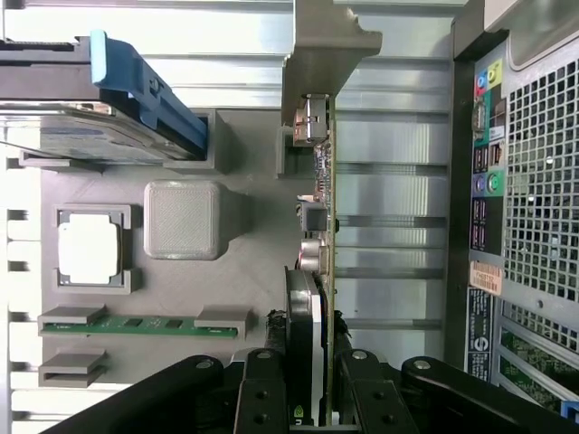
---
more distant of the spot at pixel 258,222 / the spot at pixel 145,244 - The spot at pixel 258,222.
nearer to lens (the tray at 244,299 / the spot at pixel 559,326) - The spot at pixel 559,326.
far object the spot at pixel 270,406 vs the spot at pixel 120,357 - The spot at pixel 120,357.
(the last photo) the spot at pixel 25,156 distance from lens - 22.5 centimetres.
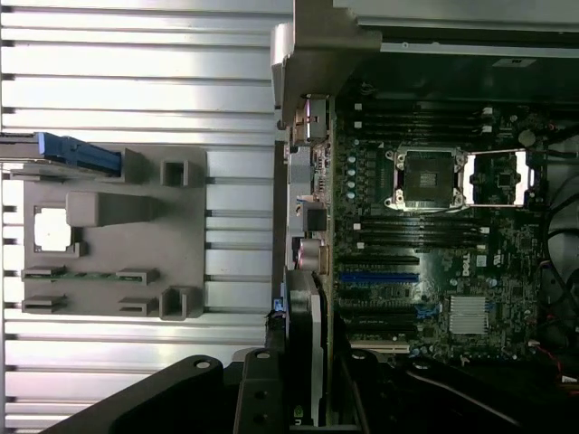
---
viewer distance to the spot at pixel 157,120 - 42.9 centimetres.
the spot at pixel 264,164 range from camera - 43.1 centimetres.
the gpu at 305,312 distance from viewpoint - 12.5 centimetres.
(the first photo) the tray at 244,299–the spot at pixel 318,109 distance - 17.7 centimetres.
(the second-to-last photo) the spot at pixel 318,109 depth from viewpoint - 12.9 centimetres.
